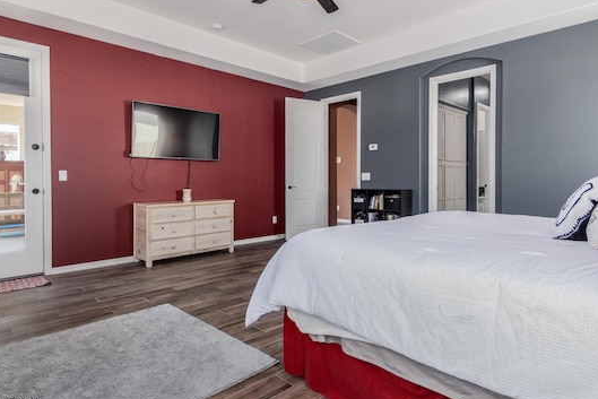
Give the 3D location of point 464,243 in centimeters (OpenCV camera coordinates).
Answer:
(72, 19, 156)

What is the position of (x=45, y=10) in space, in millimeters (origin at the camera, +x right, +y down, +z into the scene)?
(-2359, -1769, 3495)

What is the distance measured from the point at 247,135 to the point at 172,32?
1768 millimetres

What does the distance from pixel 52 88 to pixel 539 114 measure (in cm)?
513

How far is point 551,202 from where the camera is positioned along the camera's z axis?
11.9 feet

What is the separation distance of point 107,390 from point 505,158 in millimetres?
4088

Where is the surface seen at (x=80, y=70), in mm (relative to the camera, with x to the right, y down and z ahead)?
(-2400, -1428, 4132)

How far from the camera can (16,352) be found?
2229 millimetres

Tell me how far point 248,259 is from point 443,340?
364 centimetres

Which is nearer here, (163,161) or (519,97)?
(519,97)

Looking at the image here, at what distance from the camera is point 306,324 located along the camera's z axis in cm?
169

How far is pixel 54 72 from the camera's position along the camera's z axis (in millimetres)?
3968

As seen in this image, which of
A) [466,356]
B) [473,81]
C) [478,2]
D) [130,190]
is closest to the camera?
[466,356]

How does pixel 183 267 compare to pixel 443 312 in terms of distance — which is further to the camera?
pixel 183 267

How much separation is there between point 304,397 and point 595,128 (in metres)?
3.61

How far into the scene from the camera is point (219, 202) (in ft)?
16.0

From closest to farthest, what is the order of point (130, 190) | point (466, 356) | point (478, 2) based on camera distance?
point (466, 356) < point (478, 2) < point (130, 190)

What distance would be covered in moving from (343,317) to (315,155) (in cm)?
472

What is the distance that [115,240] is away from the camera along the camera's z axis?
4485 millimetres

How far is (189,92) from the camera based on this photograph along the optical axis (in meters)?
5.00

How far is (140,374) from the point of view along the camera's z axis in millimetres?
1939

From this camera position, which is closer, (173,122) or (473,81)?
(173,122)

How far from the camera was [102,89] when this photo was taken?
4.29 meters
